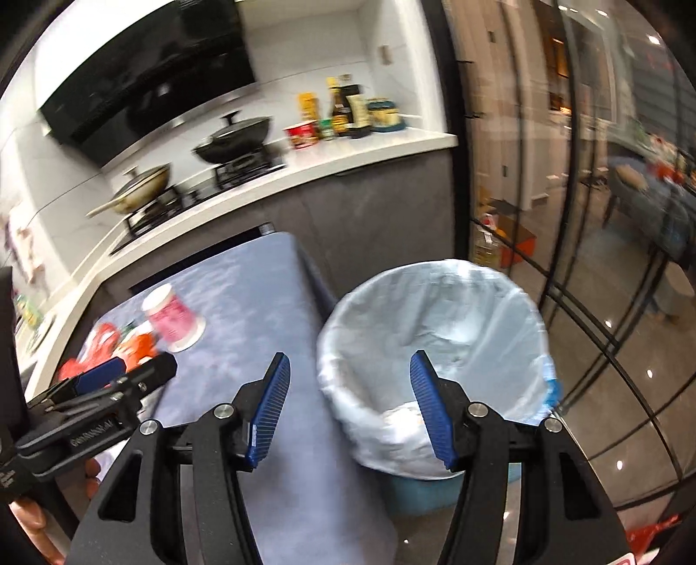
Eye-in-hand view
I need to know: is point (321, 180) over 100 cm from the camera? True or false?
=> false
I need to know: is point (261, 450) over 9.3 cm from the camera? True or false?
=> false
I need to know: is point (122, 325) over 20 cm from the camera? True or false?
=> true
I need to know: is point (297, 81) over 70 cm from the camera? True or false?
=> true
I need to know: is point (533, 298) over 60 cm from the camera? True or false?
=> true
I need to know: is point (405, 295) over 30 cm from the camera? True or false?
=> true
